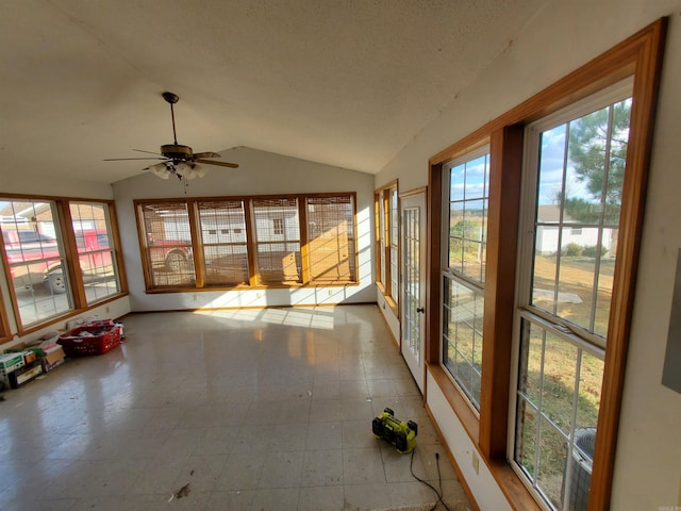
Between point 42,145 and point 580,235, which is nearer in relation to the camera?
point 580,235

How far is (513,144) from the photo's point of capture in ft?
4.10

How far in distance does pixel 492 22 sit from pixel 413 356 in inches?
109

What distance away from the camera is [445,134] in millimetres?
1907

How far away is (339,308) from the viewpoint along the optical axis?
17.9ft

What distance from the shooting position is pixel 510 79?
1.19 meters

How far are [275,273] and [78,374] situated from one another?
3.06 meters

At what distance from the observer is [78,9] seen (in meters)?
1.61

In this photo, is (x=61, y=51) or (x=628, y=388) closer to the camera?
(x=628, y=388)

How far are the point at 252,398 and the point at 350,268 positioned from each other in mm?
3135

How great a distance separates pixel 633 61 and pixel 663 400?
811 millimetres

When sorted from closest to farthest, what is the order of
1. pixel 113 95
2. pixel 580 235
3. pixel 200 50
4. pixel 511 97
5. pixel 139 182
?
pixel 580 235 → pixel 511 97 → pixel 200 50 → pixel 113 95 → pixel 139 182

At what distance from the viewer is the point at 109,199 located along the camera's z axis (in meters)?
5.23

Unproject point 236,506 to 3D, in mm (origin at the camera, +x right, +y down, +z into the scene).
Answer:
(-658, 1590, 1804)

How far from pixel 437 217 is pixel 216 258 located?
4.60m

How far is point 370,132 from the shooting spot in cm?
270

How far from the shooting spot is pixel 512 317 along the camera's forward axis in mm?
1368

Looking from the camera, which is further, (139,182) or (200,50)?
(139,182)

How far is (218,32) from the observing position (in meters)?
1.50

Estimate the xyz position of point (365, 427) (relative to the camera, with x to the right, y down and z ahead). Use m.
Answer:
(0.21, 1.45, 2.41)

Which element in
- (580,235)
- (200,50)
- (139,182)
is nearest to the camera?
(580,235)

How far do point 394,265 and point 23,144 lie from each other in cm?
461

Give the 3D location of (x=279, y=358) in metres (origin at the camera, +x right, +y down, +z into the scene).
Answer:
(-0.78, 1.32, 3.64)
